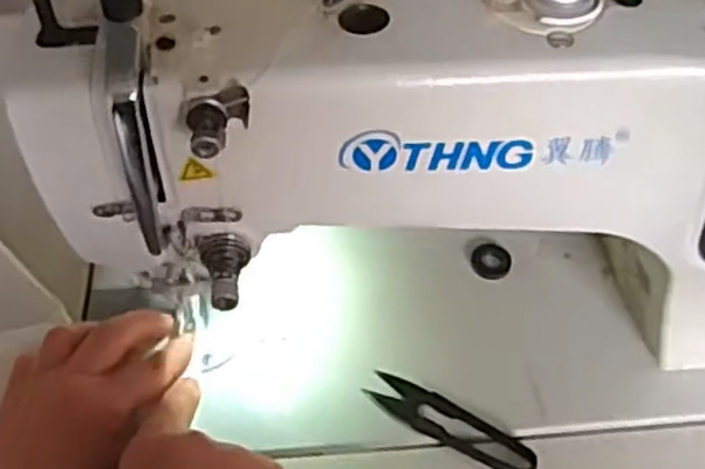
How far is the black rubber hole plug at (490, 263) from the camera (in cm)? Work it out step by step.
Edges: (468, 261), (512, 261)
True size ≈ 2.8 cm
Size in pixels = 512 − 468 = 44 px
Focal length ≈ 870 px
Depth = focal length × true size / size in pixels = 870 × 2.8 / 44 = 55.4 cm
